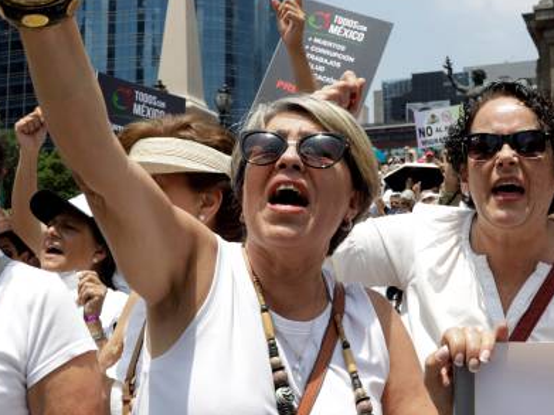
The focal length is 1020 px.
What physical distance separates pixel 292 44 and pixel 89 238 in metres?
1.04

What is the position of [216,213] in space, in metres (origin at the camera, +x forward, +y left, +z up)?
(3.07, 0.18, -0.02)

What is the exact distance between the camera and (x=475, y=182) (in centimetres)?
282

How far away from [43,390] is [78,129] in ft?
2.26

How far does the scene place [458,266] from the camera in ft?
9.01

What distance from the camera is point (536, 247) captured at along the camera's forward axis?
9.05 ft

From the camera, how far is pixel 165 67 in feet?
123

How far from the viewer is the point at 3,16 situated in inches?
69.2

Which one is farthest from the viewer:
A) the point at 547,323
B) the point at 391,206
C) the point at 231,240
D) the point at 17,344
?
the point at 391,206

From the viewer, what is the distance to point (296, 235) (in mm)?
2009

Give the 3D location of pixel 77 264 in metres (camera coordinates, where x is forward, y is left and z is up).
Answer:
(3.82, 0.74, -0.21)

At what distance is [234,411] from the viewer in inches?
73.2

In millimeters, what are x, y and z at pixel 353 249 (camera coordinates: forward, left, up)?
(2886, -217, -120)

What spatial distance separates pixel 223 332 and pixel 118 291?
1.77 m

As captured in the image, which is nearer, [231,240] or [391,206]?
[231,240]

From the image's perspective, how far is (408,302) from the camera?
9.16 ft

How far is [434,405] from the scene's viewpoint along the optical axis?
217cm

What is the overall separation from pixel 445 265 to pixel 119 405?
3.16 feet

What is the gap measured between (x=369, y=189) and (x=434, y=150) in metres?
13.9

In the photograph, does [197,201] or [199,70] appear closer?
[197,201]

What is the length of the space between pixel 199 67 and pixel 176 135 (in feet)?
119

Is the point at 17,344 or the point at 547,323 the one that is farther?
the point at 547,323

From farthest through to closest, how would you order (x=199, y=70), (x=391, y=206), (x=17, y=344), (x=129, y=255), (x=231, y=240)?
(x=199, y=70), (x=391, y=206), (x=231, y=240), (x=17, y=344), (x=129, y=255)
